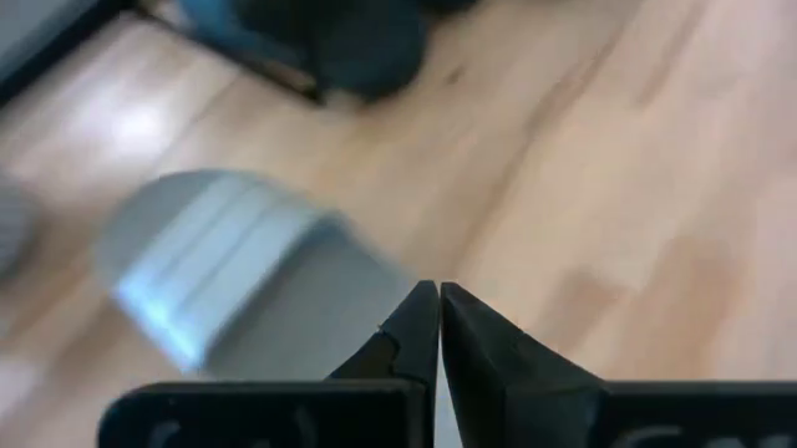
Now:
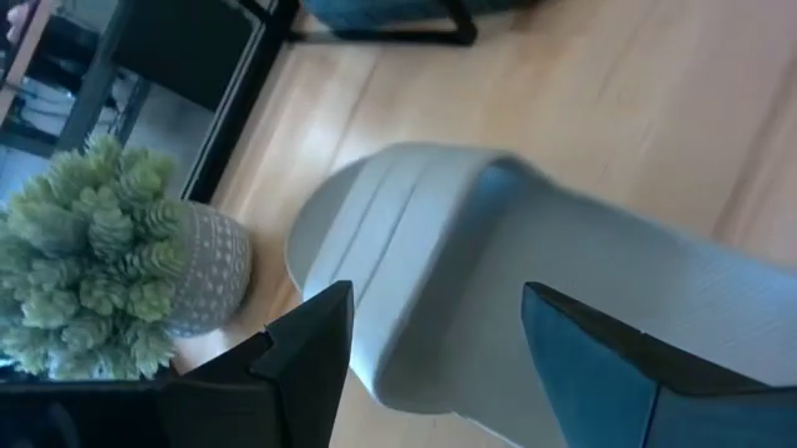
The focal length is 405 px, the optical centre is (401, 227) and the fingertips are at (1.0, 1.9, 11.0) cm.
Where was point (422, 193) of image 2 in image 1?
[263, 230]
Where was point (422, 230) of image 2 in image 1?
[255, 261]
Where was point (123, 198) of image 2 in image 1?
out of view
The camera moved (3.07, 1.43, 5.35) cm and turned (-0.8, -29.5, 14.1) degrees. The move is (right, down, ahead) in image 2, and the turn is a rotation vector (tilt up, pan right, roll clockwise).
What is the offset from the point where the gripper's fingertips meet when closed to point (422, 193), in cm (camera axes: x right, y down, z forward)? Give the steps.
Match in image 1: (263, 230)
Lens distortion: small
With the camera's turn undone = (263, 230) rotated by (0.8, 29.5, -14.1) degrees = (479, 231)
Disparity in x = 479 - 422 = 57 px
Pixels from centre = 479 - 401 = 78 px
Depth = (focal length * move right - pixels from centre * move ahead) / disparity = (405 * 3.07 - 78 * 5.35) / 57 = (1243.35 - 417.3) / 57 = 826.05 / 57 = 14.5 cm
Right of the camera = (x - centre x) * depth / focal length = (422 - 401) * 14.5 / 405 = 0.8 cm
Down from the camera = (y - centre y) * depth / focal length = (193 - 227) * 14.5 / 405 = -1.2 cm
Offset = (right, down, depth) - fingertips = (0.8, -1.2, 14.5) - (1.0, 1.9, 11.0) = (-0.2, -3.1, 3.5) cm
If I closed now, would that point be between the fingertips? no
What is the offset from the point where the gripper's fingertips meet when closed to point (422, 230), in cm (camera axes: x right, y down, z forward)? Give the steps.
Match in image 1: (255, 261)
Lens distortion: small
With the camera's turn undone = (255, 261) rotated by (0.8, 29.5, -14.1) degrees = (479, 262)
Disparity in x = 479 - 422 = 57 px
Pixels from centre = 479 - 401 = 78 px
Depth = (focal length * move right - pixels from centre * move ahead) / disparity = (405 * 3.07 - 78 * 5.35) / 57 = (1243.35 - 417.3) / 57 = 826.05 / 57 = 14.5 cm
Right of the camera = (x - centre x) * depth / focal length = (422 - 401) * 14.5 / 405 = 0.8 cm
Down from the camera = (y - centre y) * depth / focal length = (230 - 227) * 14.5 / 405 = 0.1 cm
Offset = (right, down, depth) - fingertips = (0.8, 0.1, 14.5) - (1.0, 1.9, 11.0) = (-0.2, -1.8, 3.5) cm
If I closed now, would that point be between the fingertips? no
